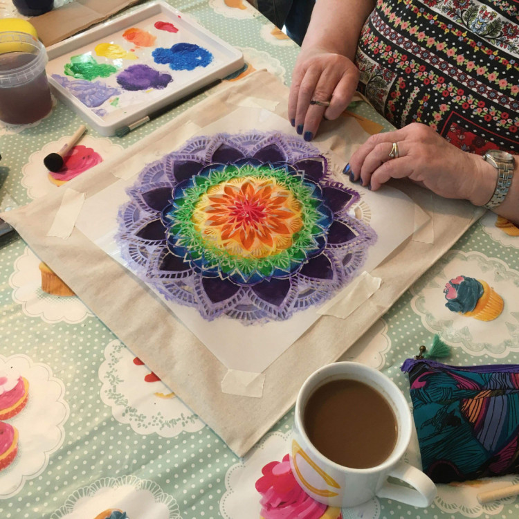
Looking at the pouch tassel, how wide is it?
Answer: 0.8 inches
how far away is the pouch tassel from the camera in this shot
Answer: 28.0 inches
Between the pouch tassel at column 434, row 349 and the paint brush at column 165, row 108, how far is it?
Answer: 17.5 inches
